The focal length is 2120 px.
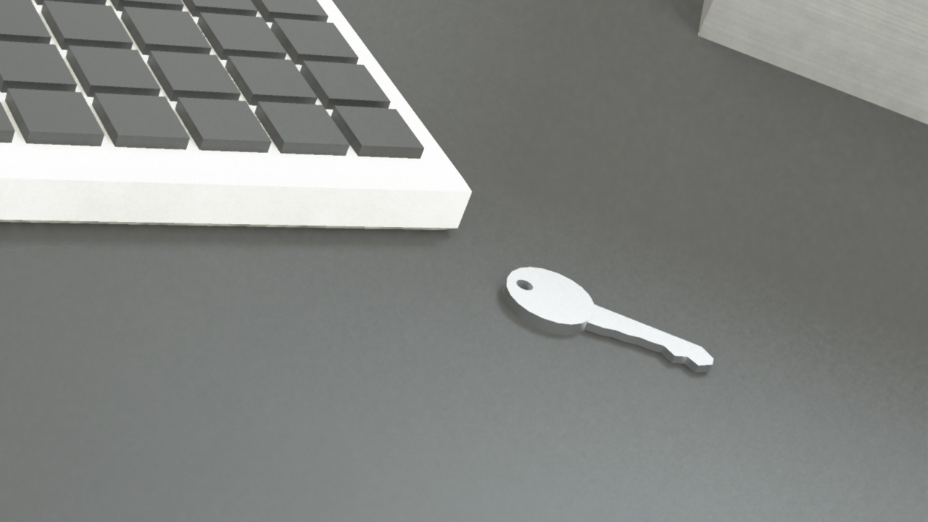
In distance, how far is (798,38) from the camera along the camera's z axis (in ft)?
2.023

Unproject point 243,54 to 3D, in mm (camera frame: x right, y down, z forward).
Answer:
(-50, -47, 484)

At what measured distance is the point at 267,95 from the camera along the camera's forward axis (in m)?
0.470

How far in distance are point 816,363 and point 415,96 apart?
12.2 centimetres

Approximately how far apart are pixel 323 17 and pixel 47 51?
81 mm

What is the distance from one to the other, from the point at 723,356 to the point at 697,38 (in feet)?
0.553

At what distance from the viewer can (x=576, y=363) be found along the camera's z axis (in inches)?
17.82

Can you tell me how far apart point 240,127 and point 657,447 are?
11.2 cm

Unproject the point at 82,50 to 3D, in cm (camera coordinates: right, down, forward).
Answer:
(-8.3, -4.6, 45.9)

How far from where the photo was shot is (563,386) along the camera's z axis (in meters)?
0.443

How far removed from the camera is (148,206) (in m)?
0.437

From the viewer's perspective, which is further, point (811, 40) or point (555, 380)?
point (811, 40)

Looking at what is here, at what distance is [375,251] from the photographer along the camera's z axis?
46.3 cm

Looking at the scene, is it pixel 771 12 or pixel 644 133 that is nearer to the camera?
pixel 644 133

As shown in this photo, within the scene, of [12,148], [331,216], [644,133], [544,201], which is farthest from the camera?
[644,133]

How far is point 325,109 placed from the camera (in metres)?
0.473

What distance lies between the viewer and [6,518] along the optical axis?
0.355 metres
